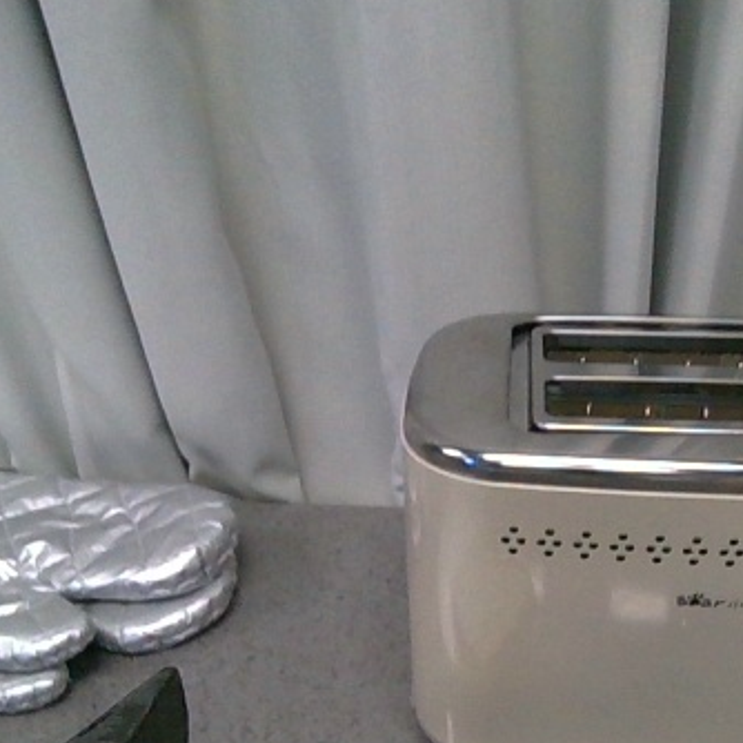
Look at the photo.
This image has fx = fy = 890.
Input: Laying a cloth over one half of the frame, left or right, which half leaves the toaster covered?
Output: Right
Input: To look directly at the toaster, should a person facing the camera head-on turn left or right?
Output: Left
